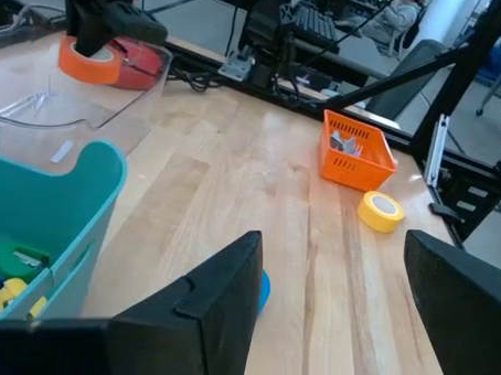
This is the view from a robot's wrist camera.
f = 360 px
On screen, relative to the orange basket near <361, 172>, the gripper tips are lower.
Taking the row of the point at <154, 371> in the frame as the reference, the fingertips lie above it.
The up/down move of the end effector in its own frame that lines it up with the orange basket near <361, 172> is 11.5 cm down.
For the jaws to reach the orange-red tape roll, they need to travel 23.8 cm to the left, 3.5 cm up and 31.2 cm forward.
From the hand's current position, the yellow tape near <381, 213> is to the right.
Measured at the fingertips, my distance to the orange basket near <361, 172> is 42.8 cm.
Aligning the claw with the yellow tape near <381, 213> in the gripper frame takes 9.7 cm to the right and 14.8 cm down.
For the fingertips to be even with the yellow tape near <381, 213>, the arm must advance 33.4 cm.
